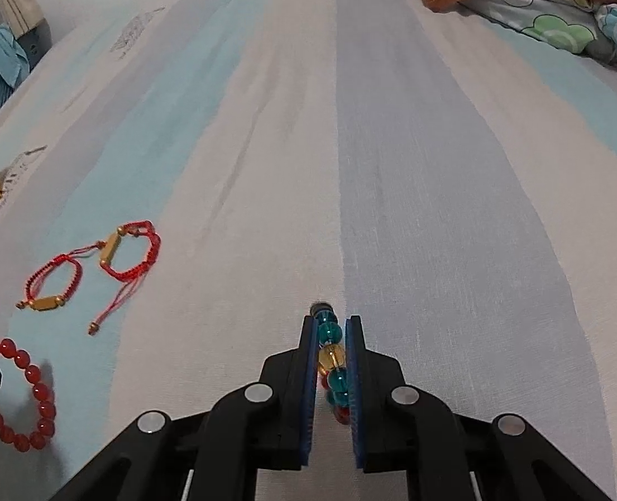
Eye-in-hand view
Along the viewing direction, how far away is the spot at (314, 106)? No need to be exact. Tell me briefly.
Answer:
Its depth is about 341 millimetres.
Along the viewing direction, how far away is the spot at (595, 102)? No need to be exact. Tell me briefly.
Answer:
Its depth is about 309 millimetres.
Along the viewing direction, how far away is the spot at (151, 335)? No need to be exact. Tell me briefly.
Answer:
Its depth is about 202 millimetres.
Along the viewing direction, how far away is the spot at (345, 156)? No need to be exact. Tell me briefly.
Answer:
Its depth is about 280 millimetres.
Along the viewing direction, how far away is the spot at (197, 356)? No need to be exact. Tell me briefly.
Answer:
Its depth is about 191 millimetres.
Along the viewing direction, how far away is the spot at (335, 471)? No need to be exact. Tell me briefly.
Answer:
Its depth is about 145 millimetres.
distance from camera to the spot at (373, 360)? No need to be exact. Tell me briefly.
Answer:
It's 89 millimetres away.
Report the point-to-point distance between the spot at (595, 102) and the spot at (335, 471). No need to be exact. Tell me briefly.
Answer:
About 509 millimetres apart.
